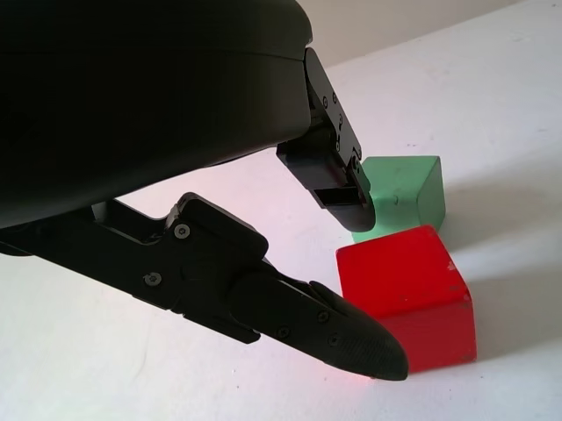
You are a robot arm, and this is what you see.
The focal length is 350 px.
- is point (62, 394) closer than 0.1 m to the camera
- No.
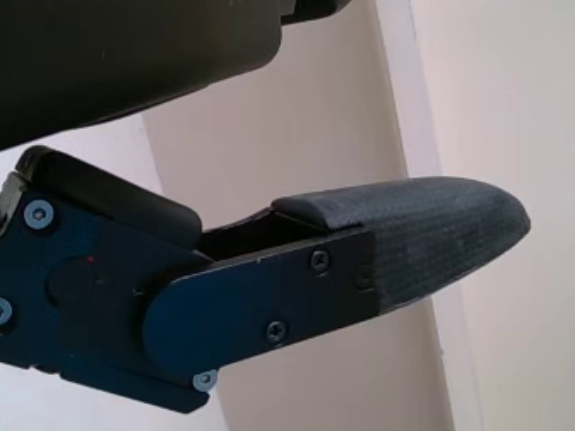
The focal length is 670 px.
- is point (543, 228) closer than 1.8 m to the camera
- Yes.
